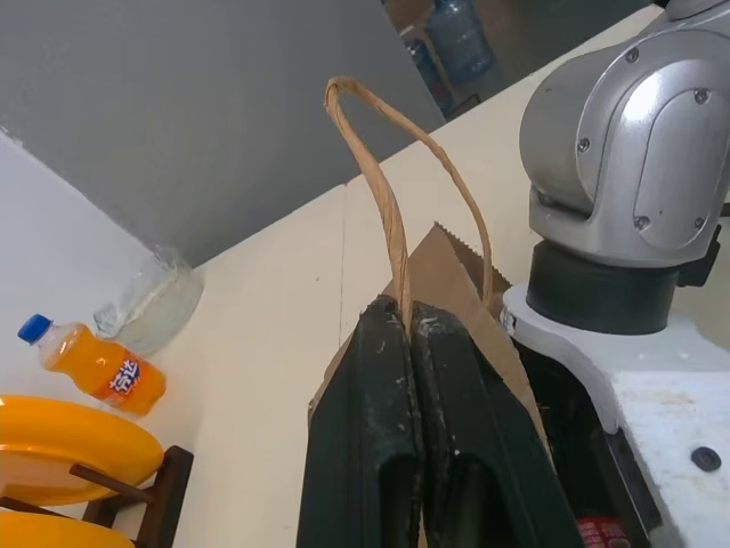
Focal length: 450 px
the bottle at <99, 365> width (real) = 2.1 inches
the bottle at <99, 365> real-world length = 6.1 inches
the bottle at <99, 365> camera depth = 18.4 inches
